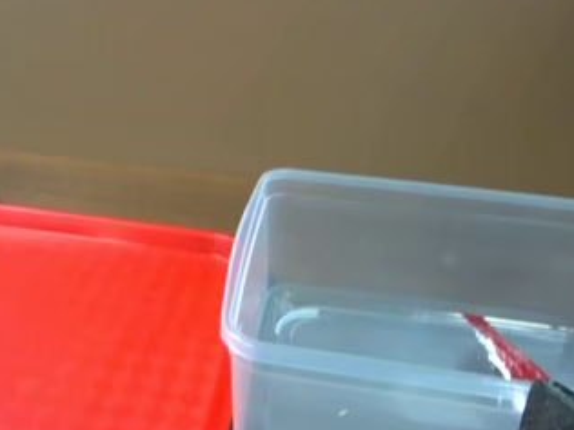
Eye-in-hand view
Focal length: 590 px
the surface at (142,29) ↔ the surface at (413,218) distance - 34 centimetres
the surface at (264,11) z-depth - 55 centimetres
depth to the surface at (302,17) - 55 centimetres
